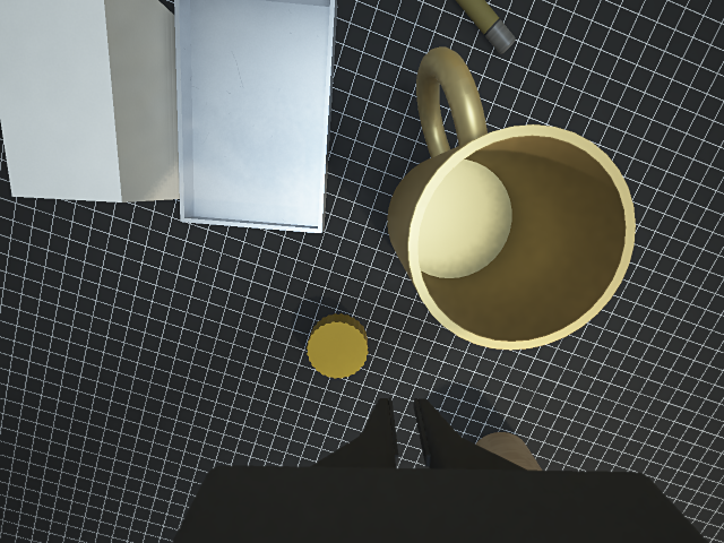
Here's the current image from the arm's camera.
Input: Which sits further from the lens, the cap at pixel (337, 345) or the block at pixel (89, 100)?
Output: Between the block at pixel (89, 100) and the cap at pixel (337, 345), the object deeper in the scene is the cap.
Input: Who's farther from the camera here, the tray at pixel (255, 111) or the spot at pixel (27, 78)?
Output: Looking at the tray at pixel (255, 111) and the spot at pixel (27, 78), the one further back is the tray at pixel (255, 111).
Input: what is distance of the spot at pixel (656, 367) to the camera
Output: The camera sees the spot at pixel (656, 367) at a depth of 229mm.
Input: what's the real distance the cap at pixel (337, 345) to the block at pixel (89, 100)
Output: The direct distance between the cap at pixel (337, 345) and the block at pixel (89, 100) works out to 155mm.
Input: Checking: how far is the mug at pixel (507, 221) from my camera right now?
Output: Looking through the camera, the mug at pixel (507, 221) is about 204mm away.
Input: Which object has the greater depth, the spot at pixel (588, 239) or the spot at pixel (101, 337)?
Output: Checking the spot at pixel (588, 239) against the spot at pixel (101, 337), the farther from the camera turns out to be the spot at pixel (101, 337).
Input: Is the spot at pixel (664, 393) out past 400mm from the camera? Reply YES or NO.
Output: NO
